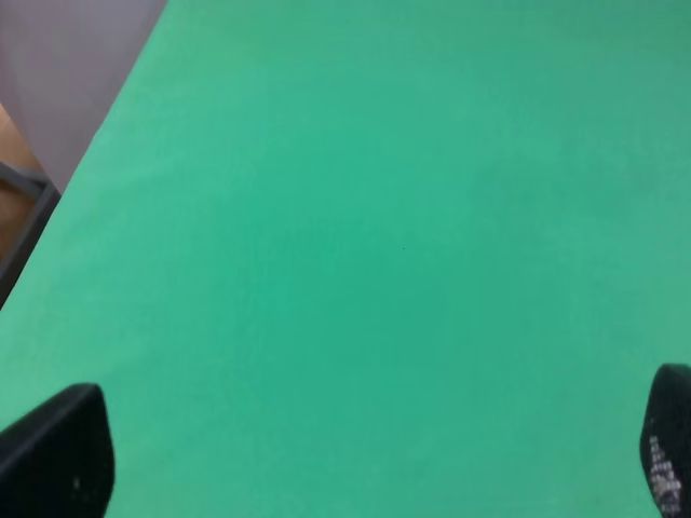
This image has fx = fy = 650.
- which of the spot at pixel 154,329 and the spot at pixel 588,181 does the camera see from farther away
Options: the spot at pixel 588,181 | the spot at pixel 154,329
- the spot at pixel 588,181
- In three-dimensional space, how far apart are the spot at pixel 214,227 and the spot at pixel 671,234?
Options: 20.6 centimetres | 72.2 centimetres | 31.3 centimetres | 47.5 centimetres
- 31.3 centimetres
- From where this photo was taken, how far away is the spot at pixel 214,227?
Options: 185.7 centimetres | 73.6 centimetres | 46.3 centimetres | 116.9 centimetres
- 46.3 centimetres
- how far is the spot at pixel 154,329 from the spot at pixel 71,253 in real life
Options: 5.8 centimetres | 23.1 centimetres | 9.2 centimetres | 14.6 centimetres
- 9.2 centimetres
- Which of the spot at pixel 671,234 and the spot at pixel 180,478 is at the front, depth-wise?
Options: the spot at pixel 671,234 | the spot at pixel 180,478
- the spot at pixel 180,478
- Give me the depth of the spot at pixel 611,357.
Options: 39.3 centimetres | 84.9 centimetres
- 39.3 centimetres
